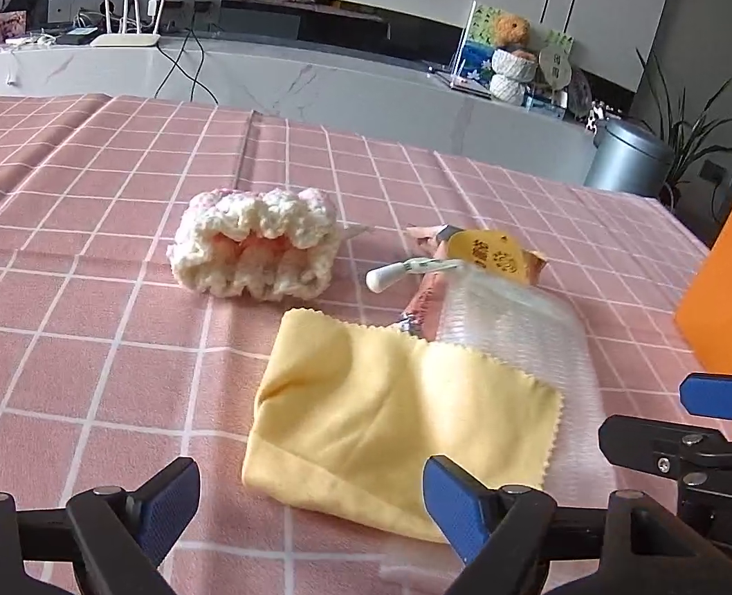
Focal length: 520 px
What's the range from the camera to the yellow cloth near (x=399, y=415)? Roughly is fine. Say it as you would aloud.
one hundred ninety-one millimetres
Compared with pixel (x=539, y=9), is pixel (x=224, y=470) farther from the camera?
nope
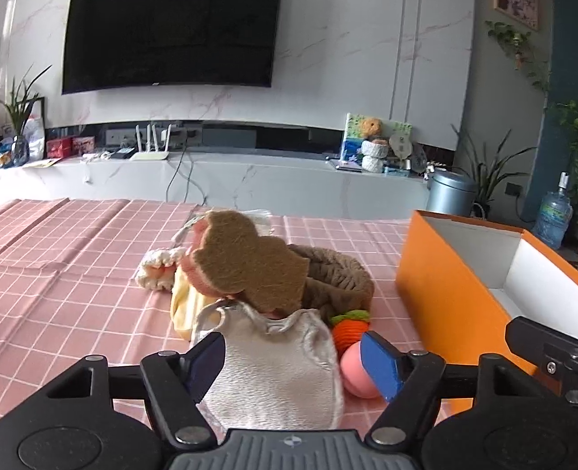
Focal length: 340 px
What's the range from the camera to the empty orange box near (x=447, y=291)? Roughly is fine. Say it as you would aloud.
three hundred three millimetres
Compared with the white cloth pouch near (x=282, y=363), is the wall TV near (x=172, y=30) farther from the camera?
yep
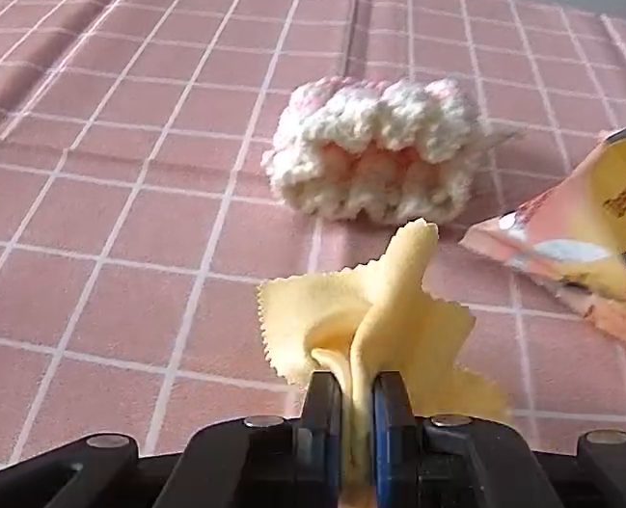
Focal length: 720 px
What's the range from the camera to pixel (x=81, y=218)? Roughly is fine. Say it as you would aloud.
two hundred seventy-three millimetres
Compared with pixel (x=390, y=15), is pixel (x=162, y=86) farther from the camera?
nope
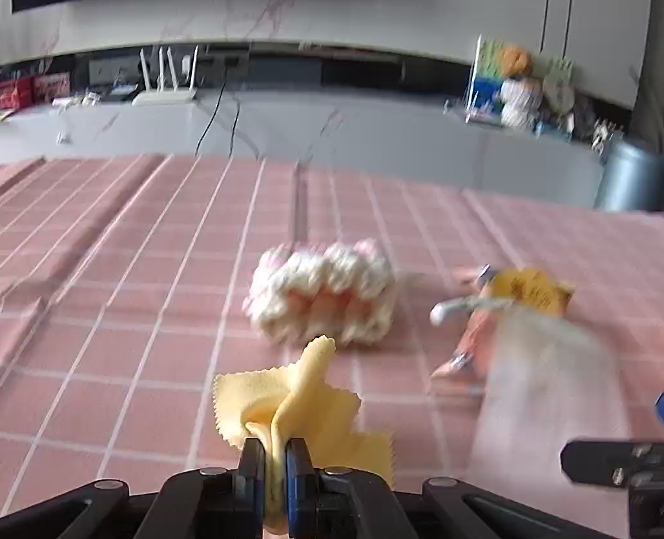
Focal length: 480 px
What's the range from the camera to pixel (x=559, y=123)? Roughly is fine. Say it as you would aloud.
one thousand five hundred thirty-nine millimetres
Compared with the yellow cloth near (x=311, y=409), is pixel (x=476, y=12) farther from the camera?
yep
